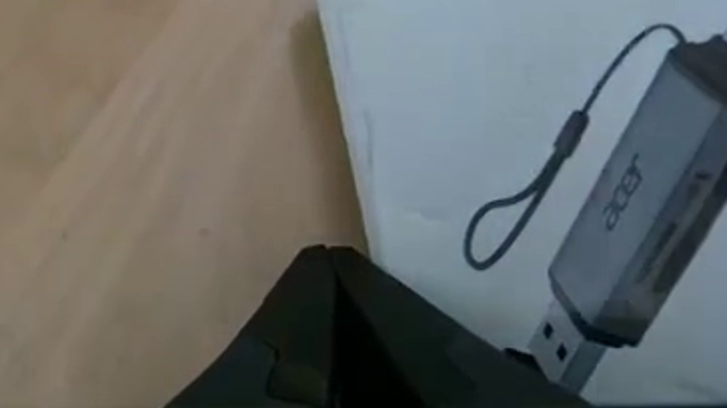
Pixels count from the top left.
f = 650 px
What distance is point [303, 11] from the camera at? 0.120 m
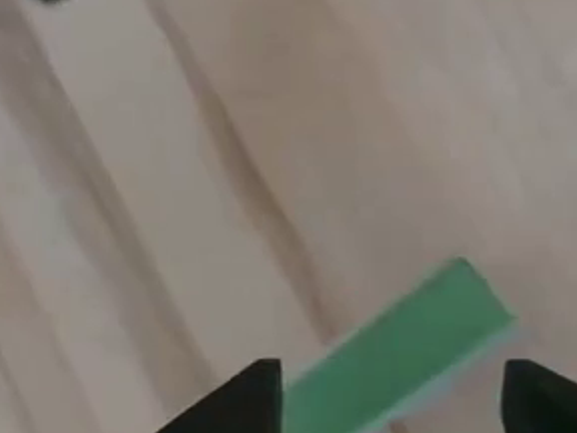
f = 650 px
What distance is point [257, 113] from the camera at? 0.207 m
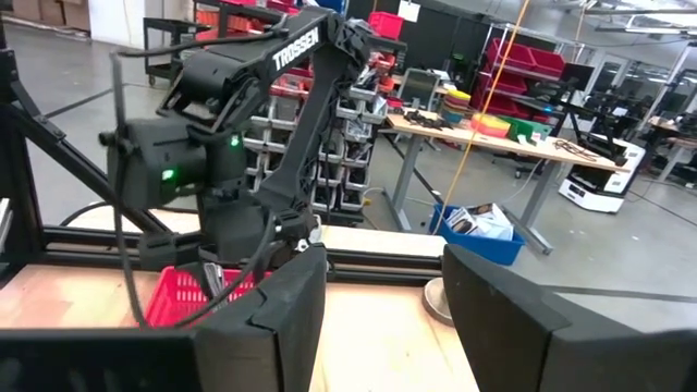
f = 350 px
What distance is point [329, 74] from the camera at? 0.520 m
